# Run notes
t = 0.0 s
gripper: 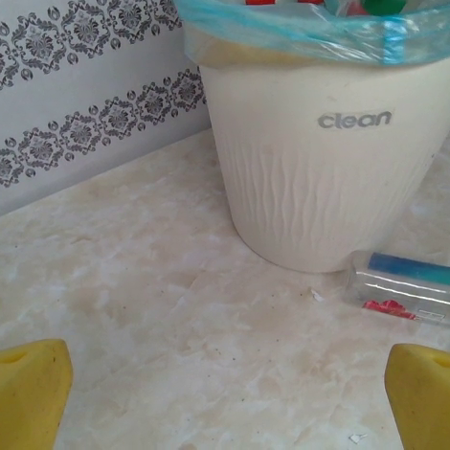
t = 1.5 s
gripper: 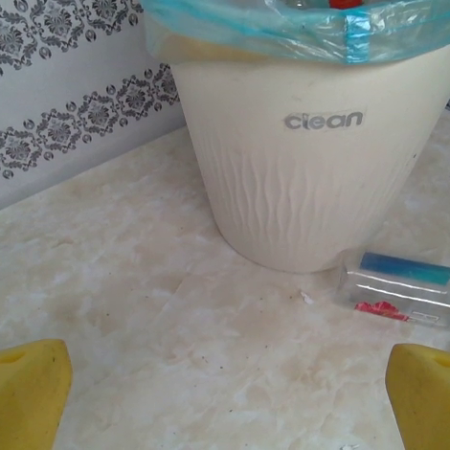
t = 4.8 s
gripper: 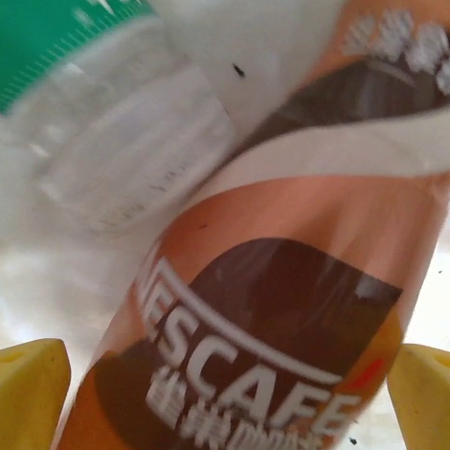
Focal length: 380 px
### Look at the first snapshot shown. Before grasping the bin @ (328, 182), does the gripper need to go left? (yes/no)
No.

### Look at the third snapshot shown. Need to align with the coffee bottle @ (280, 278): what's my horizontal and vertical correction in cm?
Right 0.8 cm; up 3.9 cm.

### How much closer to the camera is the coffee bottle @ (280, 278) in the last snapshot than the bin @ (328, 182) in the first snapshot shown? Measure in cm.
26.0 cm.

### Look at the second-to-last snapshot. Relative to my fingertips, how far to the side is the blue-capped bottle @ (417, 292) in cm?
Right 18.2 cm.

